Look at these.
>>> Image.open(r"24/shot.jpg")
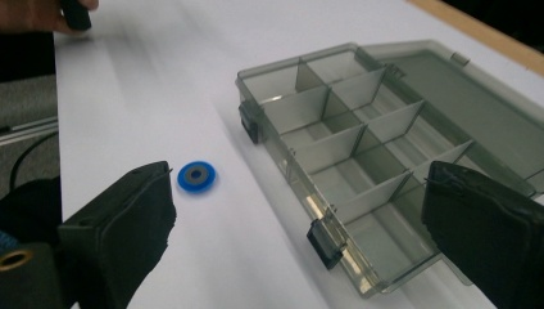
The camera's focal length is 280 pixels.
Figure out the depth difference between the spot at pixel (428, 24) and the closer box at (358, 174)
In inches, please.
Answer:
6.8 inches.
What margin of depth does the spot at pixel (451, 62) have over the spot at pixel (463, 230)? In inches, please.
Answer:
Estimated 10.2 inches.
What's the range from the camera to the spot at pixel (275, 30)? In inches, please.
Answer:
14.7 inches, roughly.
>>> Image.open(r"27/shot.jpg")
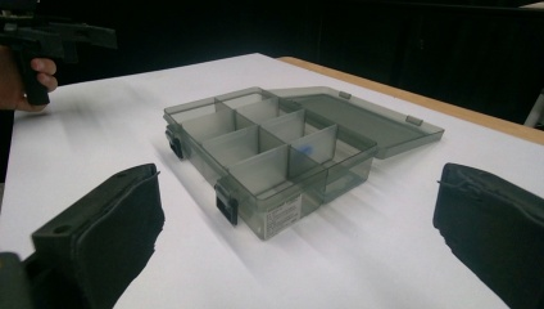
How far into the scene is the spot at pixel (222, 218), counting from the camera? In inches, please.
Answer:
9.0 inches.
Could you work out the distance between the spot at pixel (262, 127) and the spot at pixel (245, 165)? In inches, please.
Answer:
My estimate is 2.5 inches.
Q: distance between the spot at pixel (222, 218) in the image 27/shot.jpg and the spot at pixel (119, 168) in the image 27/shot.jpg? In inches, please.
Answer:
Somewhere around 5.4 inches.
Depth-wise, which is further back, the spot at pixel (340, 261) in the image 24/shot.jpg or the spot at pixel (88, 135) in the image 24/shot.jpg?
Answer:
That would be the spot at pixel (88, 135) in the image 24/shot.jpg.
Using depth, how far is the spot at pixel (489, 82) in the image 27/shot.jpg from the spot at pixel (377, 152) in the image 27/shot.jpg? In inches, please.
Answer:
Close to 60.3 inches.
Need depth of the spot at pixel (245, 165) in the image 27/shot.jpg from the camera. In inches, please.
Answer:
The spot at pixel (245, 165) in the image 27/shot.jpg sits about 9.0 inches away.
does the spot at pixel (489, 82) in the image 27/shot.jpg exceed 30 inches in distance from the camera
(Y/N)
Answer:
Y
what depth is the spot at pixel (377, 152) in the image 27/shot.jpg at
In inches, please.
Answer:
Its depth is about 10.2 inches.
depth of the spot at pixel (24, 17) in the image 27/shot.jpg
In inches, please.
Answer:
Estimated at 13.4 inches.
